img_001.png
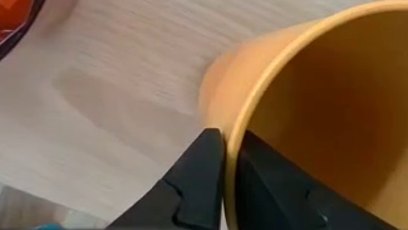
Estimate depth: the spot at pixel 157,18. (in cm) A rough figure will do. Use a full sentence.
The spot at pixel 157,18 appears at a camera distance of 22 centimetres.

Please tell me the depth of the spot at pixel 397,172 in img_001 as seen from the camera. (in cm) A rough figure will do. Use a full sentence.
The spot at pixel 397,172 in img_001 has a depth from the camera of 14 centimetres.

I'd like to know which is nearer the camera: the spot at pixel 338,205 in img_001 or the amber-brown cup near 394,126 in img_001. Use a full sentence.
From the camera's viewpoint, the closer of the spot at pixel 338,205 in img_001 and the amber-brown cup near 394,126 in img_001 is the spot at pixel 338,205 in img_001.

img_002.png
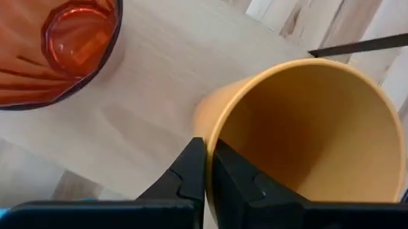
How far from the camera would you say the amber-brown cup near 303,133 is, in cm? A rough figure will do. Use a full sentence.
From the lens, the amber-brown cup near 303,133 is about 15 centimetres away.

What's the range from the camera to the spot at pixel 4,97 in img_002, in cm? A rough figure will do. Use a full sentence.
The depth of the spot at pixel 4,97 in img_002 is 10 centimetres.

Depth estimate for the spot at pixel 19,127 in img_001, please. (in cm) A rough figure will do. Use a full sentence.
The picture puts the spot at pixel 19,127 in img_001 at a depth of 22 centimetres.

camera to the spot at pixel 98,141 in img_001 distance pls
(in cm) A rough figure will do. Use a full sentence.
The estimated depth of the spot at pixel 98,141 in img_001 from the camera is 23 centimetres.

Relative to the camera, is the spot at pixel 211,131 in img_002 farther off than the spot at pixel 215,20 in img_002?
No.

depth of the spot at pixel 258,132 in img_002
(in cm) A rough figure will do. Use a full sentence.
The distance from the camera to the spot at pixel 258,132 in img_002 comes out to 18 centimetres.

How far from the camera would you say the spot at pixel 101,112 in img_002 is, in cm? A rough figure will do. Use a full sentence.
Seen from the camera, the spot at pixel 101,112 in img_002 lies at a depth of 22 centimetres.

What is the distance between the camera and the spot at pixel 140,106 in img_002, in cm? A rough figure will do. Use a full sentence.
As far as I can tell, the spot at pixel 140,106 in img_002 is 23 centimetres from the camera.

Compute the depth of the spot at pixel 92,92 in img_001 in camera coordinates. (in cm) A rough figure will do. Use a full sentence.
The distance from the camera to the spot at pixel 92,92 in img_001 comes out to 22 centimetres.

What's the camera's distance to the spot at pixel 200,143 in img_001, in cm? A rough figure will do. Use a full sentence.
As far as I can tell, the spot at pixel 200,143 in img_001 is 10 centimetres from the camera.

